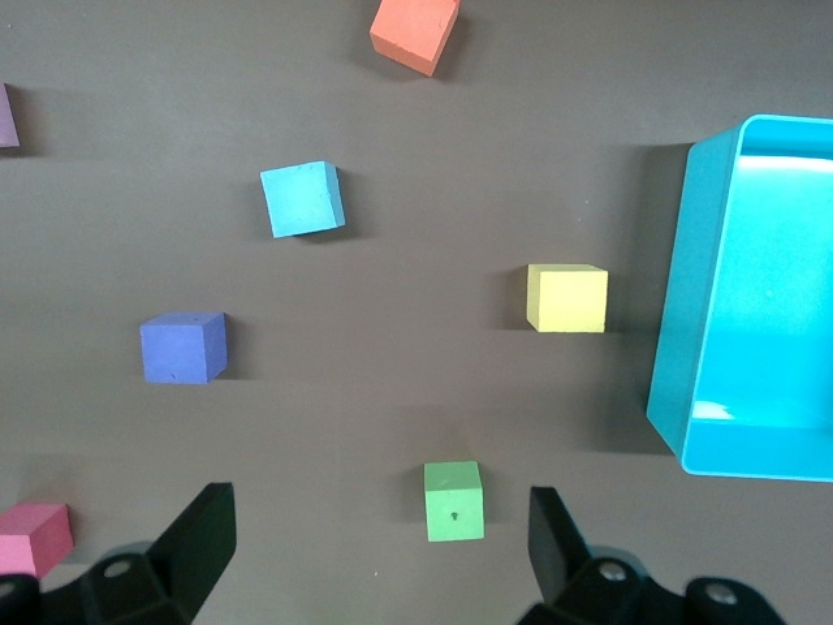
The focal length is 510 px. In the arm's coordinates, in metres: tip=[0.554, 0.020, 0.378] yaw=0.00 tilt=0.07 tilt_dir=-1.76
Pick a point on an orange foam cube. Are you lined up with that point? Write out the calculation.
Orange foam cube: at (411, 29)
Going straight down, the gripper lands at: (410, 304)
Gap right in the picture ~ 0.007 m
Gap up in the picture ~ 0.253 m
Picture right, in the arm's axes = (cos(yaw), sin(yaw)) = (cos(0.00), sin(0.00)) = (1.000, 0.000)
Picture up, in the arm's axes = (-sin(yaw), cos(yaw)) = (0.000, 1.000)
Move = gap right * picture right + gap up * picture up = 0.007 * (1.000, 0.000) + 0.253 * (0.000, 1.000) = (0.007, 0.253) m
Target = tip + move = (0.554, 0.020) + (0.007, 0.253) = (0.561, 0.273) m
Distance to move = sqrt(0.007**2 + 0.253**2) = 0.253 m
Lined up (within 0.02 m)? 0.253 >= 0.02, so no
